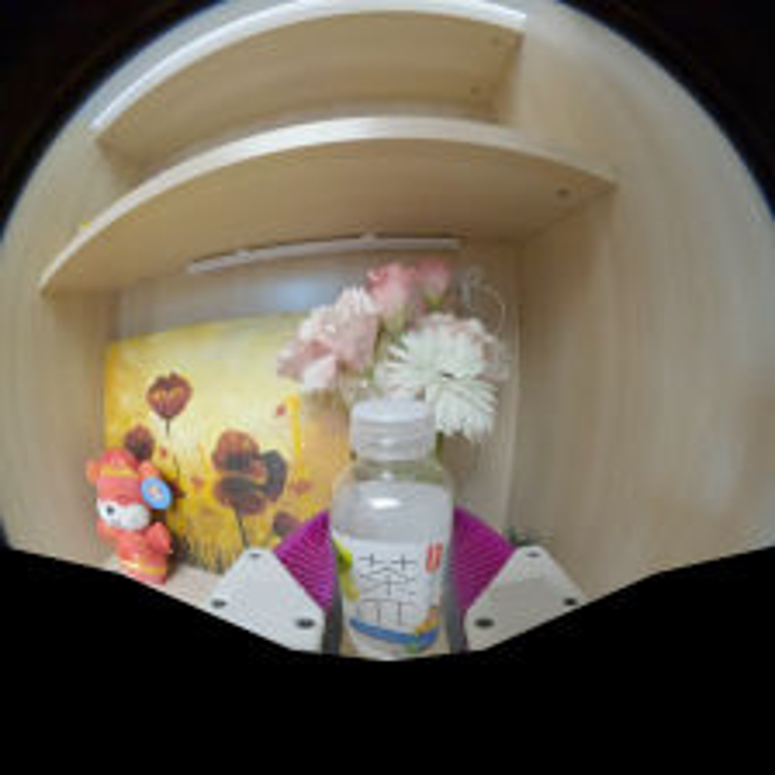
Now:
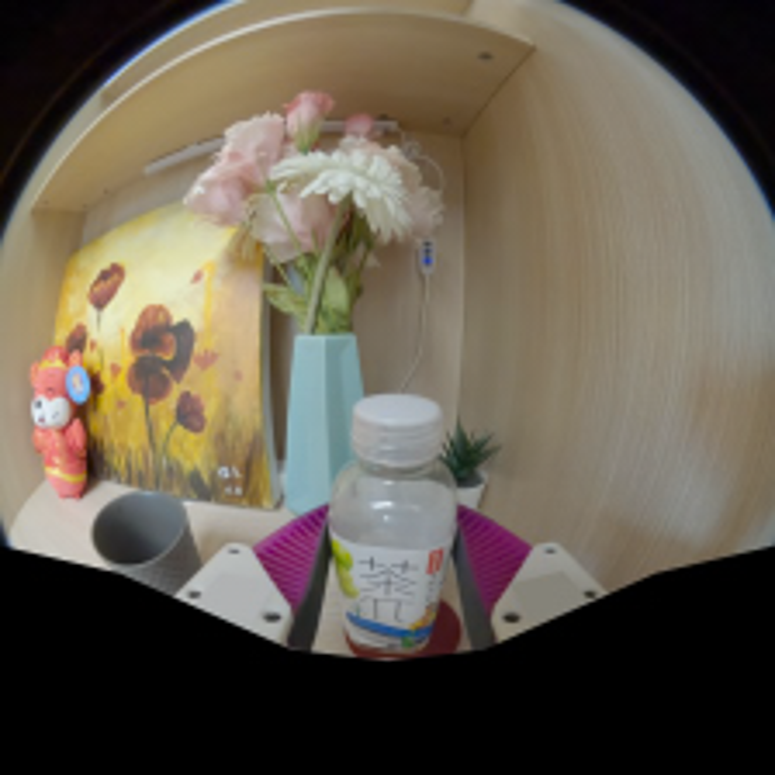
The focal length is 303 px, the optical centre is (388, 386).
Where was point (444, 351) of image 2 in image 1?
[499, 459]
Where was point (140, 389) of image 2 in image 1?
[230, 503]
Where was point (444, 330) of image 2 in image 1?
[500, 442]
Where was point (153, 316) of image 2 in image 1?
[237, 442]
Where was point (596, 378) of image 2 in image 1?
[612, 532]
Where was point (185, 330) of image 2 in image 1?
[275, 460]
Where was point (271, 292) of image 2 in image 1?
hidden
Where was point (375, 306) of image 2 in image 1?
hidden
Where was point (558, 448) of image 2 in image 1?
[583, 562]
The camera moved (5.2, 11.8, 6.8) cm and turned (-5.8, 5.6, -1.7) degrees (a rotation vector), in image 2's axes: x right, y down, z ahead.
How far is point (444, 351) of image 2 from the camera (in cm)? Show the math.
Match in image 1: (499, 459)
Lens distortion: too large to triangulate
Depth ≈ 39.6 cm
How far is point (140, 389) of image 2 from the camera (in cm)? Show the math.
Match in image 1: (230, 503)
Lens distortion: too large to triangulate
Depth ≈ 28.4 cm
